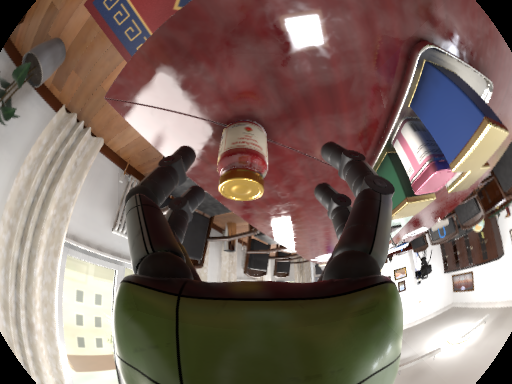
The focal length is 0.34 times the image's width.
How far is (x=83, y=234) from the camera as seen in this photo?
902mm

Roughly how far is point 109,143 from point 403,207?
1.958 m

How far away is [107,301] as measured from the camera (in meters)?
1.914

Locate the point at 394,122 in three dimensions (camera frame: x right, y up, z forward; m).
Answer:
(0.225, 0.113, 0.208)

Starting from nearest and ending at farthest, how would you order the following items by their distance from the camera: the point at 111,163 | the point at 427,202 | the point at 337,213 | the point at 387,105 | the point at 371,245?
the point at 371,245
the point at 337,213
the point at 387,105
the point at 427,202
the point at 111,163

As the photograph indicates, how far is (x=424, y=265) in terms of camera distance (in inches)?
89.71

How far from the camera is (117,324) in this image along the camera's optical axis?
0.023 m

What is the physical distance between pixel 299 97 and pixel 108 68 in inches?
49.01

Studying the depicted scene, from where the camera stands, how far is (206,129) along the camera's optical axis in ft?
0.873

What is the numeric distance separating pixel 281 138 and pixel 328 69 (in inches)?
5.52

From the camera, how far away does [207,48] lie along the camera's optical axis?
15.1 cm

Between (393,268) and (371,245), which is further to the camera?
(393,268)

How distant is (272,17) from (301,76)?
86mm

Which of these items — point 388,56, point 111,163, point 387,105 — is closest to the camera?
point 388,56

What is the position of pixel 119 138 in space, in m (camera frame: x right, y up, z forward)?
(-1.197, 0.469, 1.165)

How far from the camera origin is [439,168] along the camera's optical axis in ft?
0.492

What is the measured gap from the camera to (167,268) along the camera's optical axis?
4.2 cm

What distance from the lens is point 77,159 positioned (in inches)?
34.40

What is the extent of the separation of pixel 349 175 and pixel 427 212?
1.091 m

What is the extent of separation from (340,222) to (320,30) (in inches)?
7.93

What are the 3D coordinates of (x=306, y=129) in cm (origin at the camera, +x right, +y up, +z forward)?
(8.2, 10.2, 26.6)

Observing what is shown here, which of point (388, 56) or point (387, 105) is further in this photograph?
point (387, 105)

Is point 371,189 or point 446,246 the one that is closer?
point 371,189
